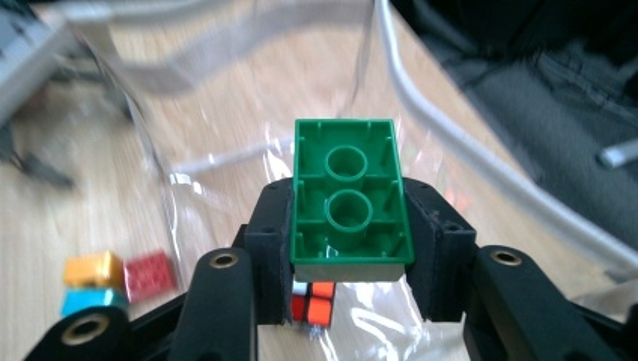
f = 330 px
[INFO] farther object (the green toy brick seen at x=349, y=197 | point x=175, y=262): point x=175, y=262
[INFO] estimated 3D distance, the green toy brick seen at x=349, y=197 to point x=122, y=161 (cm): 31
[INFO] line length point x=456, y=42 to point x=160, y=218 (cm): 160
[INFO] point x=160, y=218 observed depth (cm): 30
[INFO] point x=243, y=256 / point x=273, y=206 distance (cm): 2
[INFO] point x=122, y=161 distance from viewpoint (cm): 32
